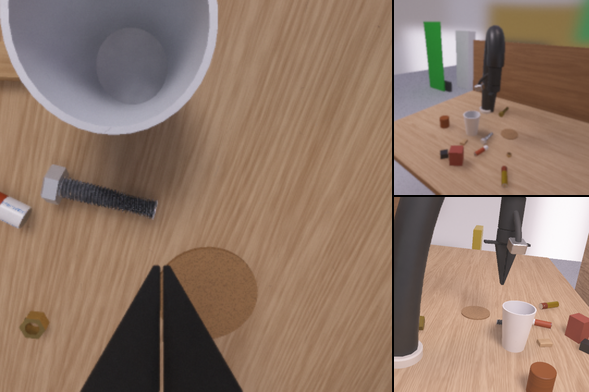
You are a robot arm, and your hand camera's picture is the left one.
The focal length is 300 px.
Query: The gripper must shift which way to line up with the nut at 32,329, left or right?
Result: Left.
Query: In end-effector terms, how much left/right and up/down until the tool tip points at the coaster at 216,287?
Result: Right 4.6 cm; down 8.1 cm.
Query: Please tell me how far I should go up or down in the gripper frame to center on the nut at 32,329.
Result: Down 12.0 cm.
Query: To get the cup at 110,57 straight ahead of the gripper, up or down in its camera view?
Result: Up.
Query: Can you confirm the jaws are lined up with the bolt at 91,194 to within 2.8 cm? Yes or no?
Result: No.
